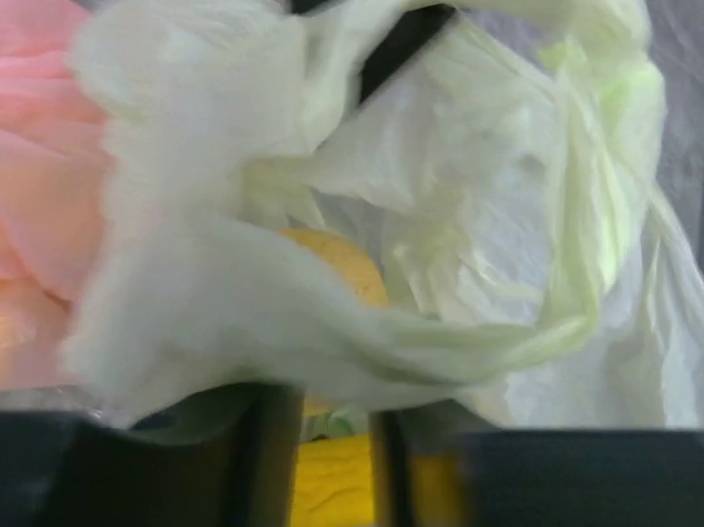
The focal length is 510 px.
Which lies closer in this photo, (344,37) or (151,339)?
(151,339)

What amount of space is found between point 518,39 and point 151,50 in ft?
1.250

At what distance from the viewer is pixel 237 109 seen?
0.159 m

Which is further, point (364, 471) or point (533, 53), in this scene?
point (533, 53)

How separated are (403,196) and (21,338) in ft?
0.625

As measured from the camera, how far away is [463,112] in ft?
0.722

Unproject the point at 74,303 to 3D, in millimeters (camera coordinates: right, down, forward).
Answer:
(-138, 20, 249)

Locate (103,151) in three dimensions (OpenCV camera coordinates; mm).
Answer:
(-119, -54, 241)

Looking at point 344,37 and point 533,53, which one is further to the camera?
point 533,53

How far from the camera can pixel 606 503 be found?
0.030m

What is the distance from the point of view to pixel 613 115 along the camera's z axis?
0.600 feet

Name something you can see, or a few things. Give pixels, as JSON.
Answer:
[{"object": "round orange-yellow fruit", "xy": [332, 262]}]

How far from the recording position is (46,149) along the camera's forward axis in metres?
0.224

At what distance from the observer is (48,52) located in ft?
0.789

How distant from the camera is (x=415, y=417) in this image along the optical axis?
8.1 cm

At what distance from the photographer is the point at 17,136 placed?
0.219 metres

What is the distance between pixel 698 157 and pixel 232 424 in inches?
20.91

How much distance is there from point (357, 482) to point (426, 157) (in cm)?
18.1
